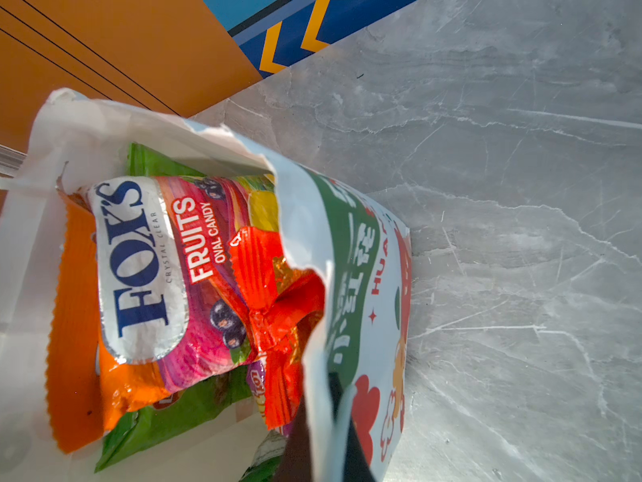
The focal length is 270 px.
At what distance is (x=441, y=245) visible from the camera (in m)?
0.29

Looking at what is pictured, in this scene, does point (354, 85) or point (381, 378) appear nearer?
point (381, 378)

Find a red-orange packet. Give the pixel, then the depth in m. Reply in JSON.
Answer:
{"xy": [276, 291], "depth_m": 0.109}

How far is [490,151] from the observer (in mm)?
287

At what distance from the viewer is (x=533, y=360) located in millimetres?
239

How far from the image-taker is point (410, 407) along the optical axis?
271 millimetres

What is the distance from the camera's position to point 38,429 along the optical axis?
0.13 metres

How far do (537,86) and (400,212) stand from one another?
7.31 inches

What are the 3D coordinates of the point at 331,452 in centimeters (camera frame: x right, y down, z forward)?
(0.2, 4.5, 6.2)

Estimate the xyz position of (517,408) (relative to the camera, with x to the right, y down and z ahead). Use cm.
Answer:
(17.1, 13.6, 23.7)

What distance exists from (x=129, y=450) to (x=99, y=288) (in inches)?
3.73

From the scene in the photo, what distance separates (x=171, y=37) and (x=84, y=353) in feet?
1.48

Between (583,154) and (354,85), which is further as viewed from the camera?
(354,85)

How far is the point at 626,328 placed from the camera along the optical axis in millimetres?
218

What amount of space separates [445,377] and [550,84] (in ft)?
0.99

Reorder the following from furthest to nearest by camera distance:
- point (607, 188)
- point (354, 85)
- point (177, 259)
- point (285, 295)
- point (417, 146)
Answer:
1. point (354, 85)
2. point (417, 146)
3. point (607, 188)
4. point (177, 259)
5. point (285, 295)

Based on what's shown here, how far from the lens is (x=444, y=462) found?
0.25 metres

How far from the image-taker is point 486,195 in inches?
11.04
